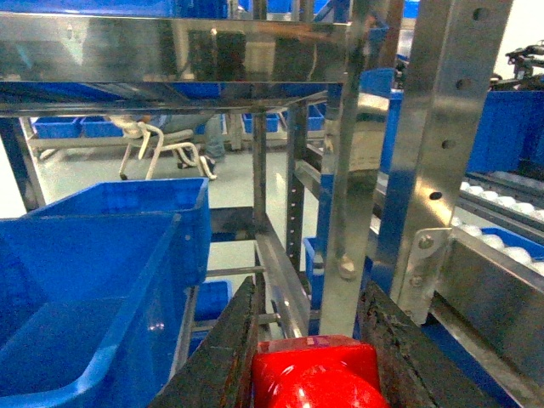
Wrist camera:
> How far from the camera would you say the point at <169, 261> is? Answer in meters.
0.49 meters or so.
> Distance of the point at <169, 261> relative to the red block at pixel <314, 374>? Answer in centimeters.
Looks like 45 centimeters.
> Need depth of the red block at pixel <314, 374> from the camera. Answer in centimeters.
About 7 centimeters.
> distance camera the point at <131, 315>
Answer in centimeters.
Roughly 31 centimeters.
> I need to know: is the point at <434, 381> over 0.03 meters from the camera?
yep
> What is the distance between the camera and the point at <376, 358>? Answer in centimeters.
About 8 centimeters.
